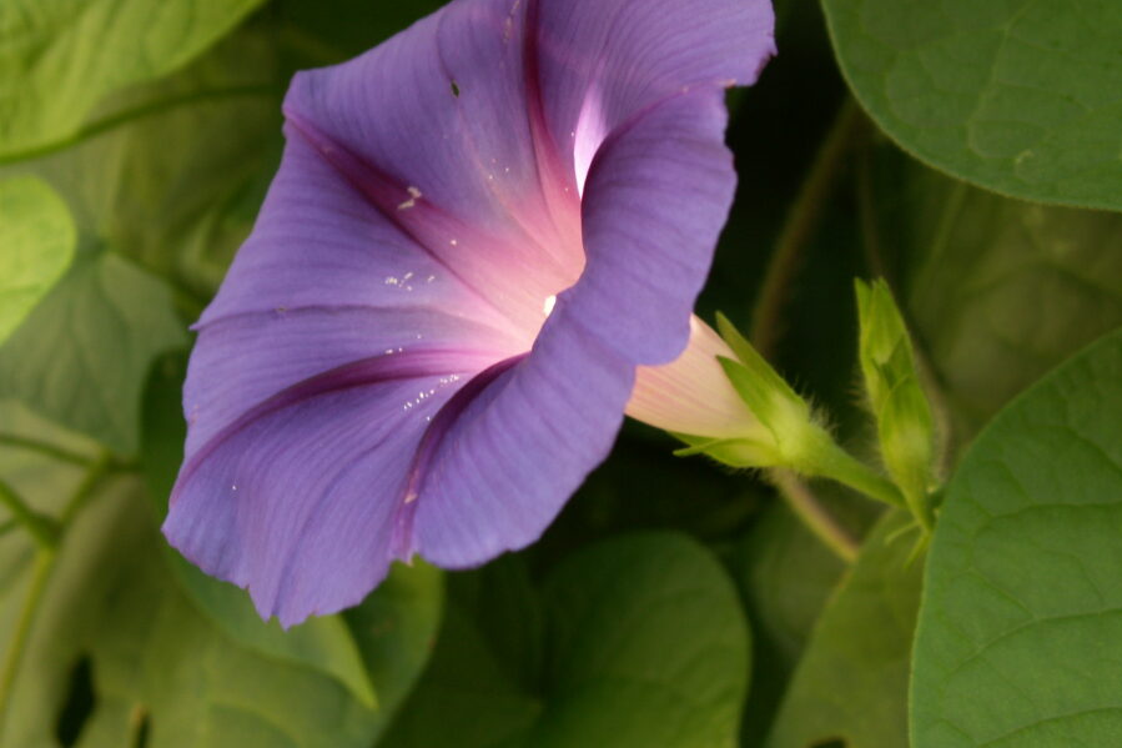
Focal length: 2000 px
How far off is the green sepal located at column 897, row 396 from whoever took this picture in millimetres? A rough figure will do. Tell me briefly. The camera is 150 millimetres from the green sepal located at column 897, row 396.
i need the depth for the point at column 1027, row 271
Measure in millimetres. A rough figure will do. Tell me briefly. I'd estimate 189 millimetres.
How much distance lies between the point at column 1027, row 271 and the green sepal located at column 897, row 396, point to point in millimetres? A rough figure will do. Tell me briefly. Straight line: 44 millimetres.
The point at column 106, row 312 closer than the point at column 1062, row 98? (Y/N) N.
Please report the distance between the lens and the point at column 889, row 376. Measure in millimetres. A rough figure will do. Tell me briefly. Roughly 151 millimetres.
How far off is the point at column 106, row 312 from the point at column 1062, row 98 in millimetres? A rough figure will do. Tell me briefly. I'd say 110 millimetres.
